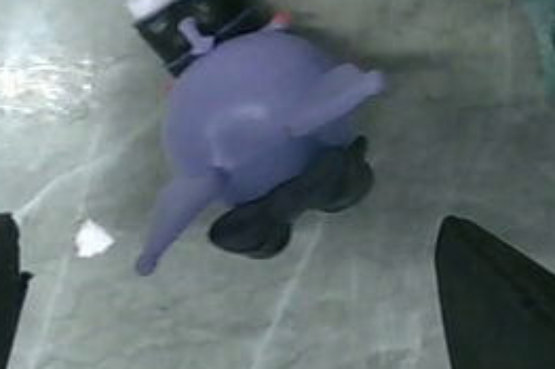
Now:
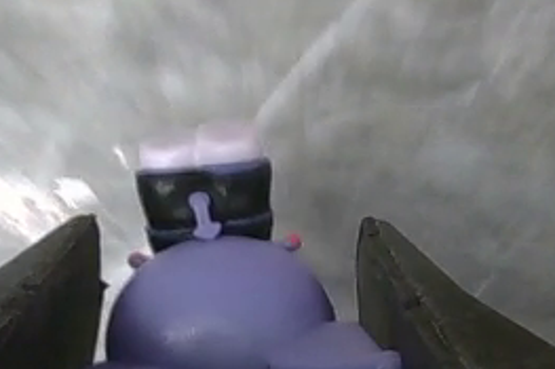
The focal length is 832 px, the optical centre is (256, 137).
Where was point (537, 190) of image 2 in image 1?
out of view
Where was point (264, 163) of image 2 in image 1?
moved
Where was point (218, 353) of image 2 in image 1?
moved
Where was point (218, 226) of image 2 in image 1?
moved
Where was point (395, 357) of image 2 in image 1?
on the gripper
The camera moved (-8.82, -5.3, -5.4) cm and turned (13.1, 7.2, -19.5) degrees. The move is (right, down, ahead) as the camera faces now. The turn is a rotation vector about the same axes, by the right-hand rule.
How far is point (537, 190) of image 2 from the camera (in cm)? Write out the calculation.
Match in image 1: out of view, so can't triangulate
Depth ≈ 22.2 cm
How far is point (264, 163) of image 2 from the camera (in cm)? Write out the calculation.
Match in image 1: it moved, so can't triangulate
Depth ≈ 14.6 cm
